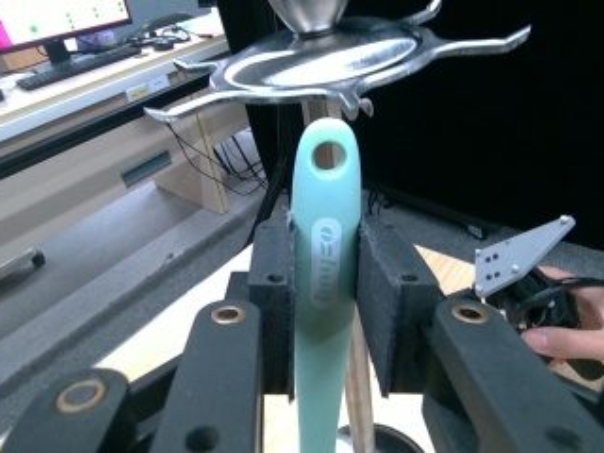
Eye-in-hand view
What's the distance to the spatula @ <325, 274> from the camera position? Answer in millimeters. 113 millimeters
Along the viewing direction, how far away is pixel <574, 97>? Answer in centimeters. 115.6 centimeters
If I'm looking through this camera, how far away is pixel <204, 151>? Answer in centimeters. 179.8 centimeters
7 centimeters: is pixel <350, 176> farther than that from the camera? yes
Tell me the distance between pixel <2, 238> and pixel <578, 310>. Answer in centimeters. 151.3 centimeters
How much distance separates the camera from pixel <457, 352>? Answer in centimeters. 6.3 centimeters
